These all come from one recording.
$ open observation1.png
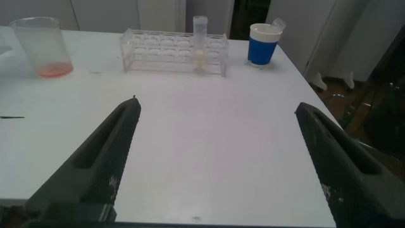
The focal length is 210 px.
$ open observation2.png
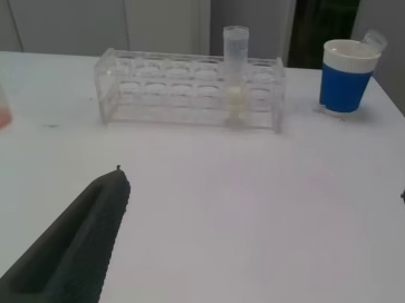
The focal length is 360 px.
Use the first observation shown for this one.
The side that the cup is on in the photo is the right.
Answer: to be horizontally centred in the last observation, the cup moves left.
